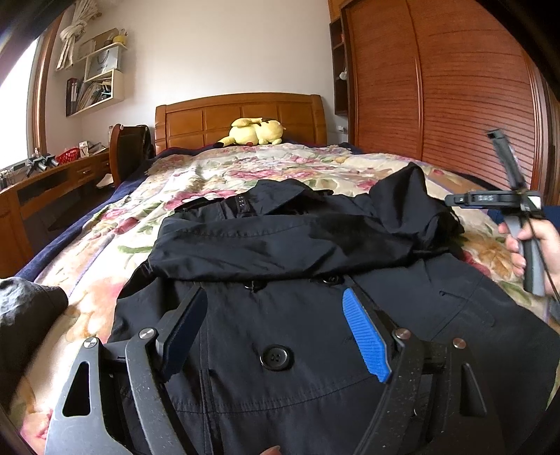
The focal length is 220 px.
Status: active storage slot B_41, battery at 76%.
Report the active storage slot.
The active storage slot is B_41.
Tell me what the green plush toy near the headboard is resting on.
It's yellow, and it's on the bed.
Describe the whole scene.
A black garment is spread across a bed with floral bedding, and a yellow plush toy lies near the wooden headboard. A gripper with blue-lined fingers is in the foreground, while a hand holds another device on the right. A wooden desk and wall shelves are on the left, and a large wooden wardrobe stands on the right.
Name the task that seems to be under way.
Folding or arranging a garment
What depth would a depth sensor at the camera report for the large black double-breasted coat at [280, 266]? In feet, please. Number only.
0.8
